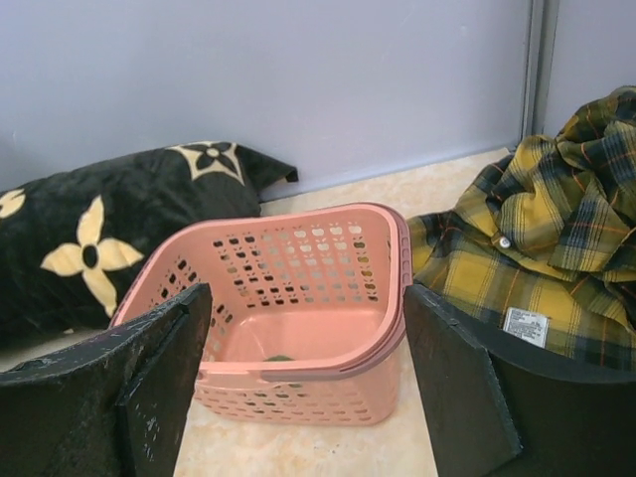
What's the range from the camera to the spot at pixel <267, 271>? (Unit: inches) Answer: 20.1 inches
How far off is the spot at pixel <229, 115> from whoever took this picture? (Unit: inches) Answer: 28.0 inches
how far away is the spot at pixel <544, 157> from the camera in this shot
(Unit: inches) Answer: 18.5 inches
Camera distance of the spot at pixel <433, 78>? (Unit: inches) Answer: 26.1 inches
Need to know if the spot at pixel <528, 99> is further from the camera than the spot at pixel <123, 237>. Answer: yep
How far is the spot at pixel <492, 315> from where the picture was taken? (Unit: inches) Answer: 17.9 inches
Next, the distance between the spot at pixel <229, 115> and the spot at pixel <492, 315>. (Unit: inches) Answer: 21.6 inches
